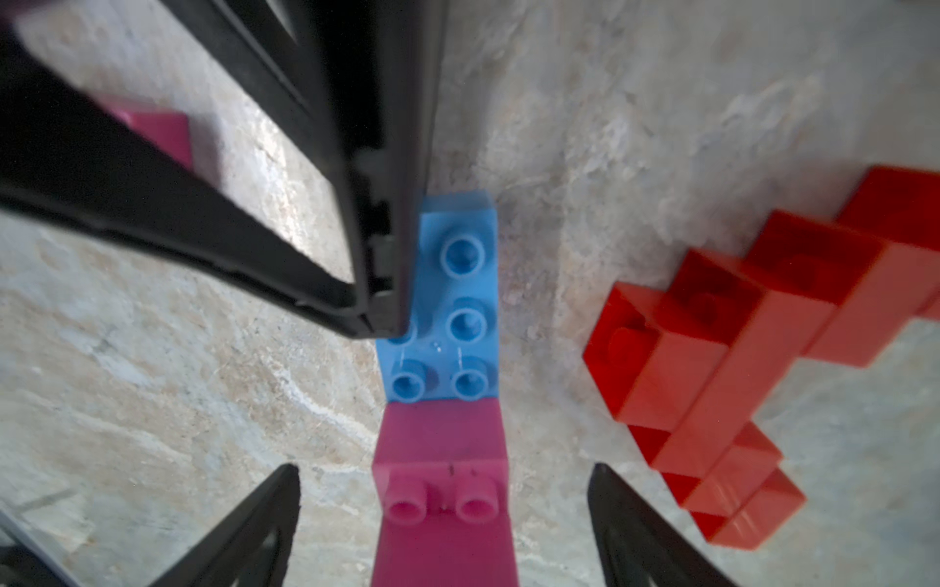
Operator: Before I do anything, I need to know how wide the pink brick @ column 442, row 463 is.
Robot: 0.032 m
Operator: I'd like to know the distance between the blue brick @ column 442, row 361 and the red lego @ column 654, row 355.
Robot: 0.059 m
